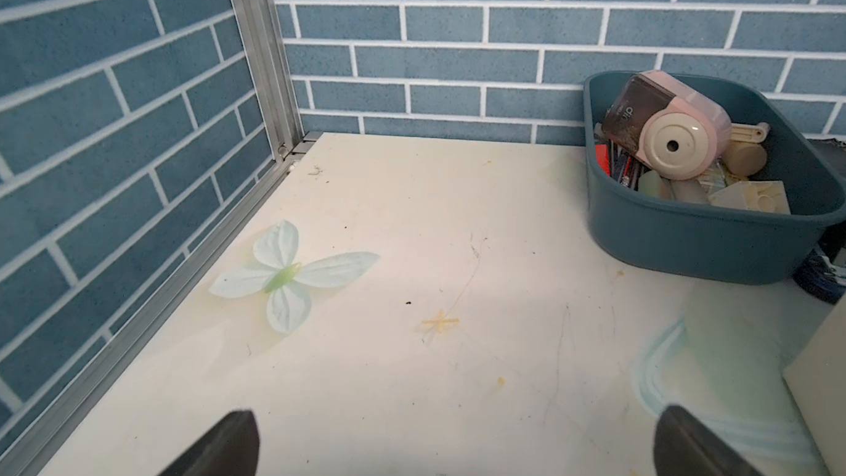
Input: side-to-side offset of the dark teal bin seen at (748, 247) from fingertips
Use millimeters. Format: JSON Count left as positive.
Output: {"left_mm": -188}
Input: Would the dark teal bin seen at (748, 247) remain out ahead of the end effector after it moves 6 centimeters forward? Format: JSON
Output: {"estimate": true}
